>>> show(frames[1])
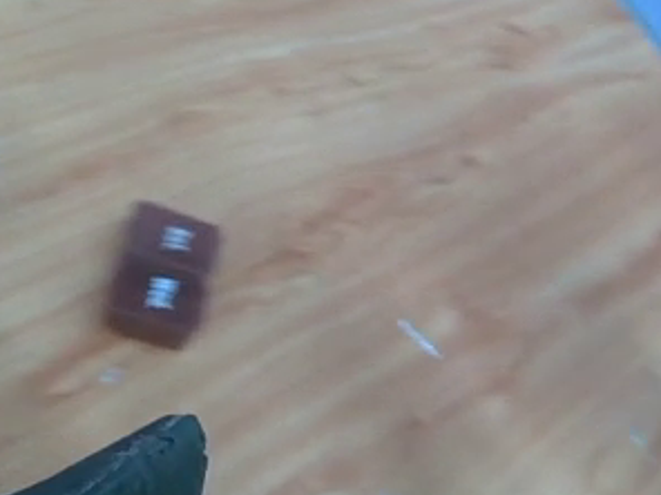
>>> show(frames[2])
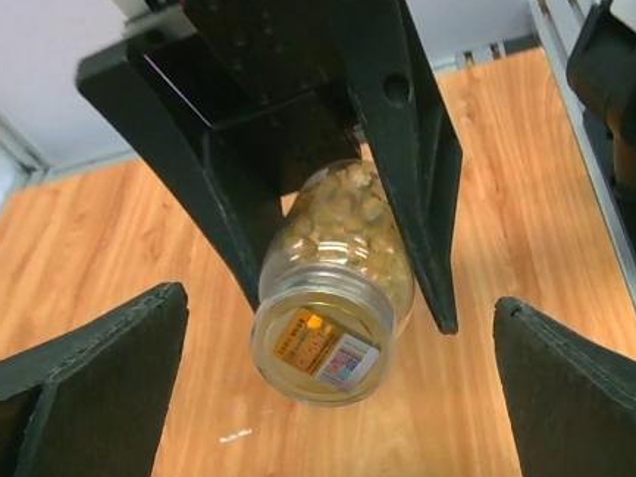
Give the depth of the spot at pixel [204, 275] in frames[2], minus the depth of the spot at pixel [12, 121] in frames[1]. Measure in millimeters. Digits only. 138
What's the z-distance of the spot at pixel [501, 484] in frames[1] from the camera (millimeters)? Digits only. 423
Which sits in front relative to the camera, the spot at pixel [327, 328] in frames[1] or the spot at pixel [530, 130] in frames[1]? spot at pixel [327, 328] in frames[1]
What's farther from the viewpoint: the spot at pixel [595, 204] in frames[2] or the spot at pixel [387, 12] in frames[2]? spot at pixel [595, 204] in frames[2]
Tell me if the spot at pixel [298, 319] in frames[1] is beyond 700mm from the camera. no
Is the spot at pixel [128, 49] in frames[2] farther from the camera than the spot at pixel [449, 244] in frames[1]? no
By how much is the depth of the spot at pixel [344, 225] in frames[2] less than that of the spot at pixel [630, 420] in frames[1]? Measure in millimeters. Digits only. 301
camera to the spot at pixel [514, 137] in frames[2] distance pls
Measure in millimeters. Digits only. 520
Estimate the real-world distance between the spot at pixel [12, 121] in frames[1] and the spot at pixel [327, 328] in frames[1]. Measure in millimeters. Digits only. 170
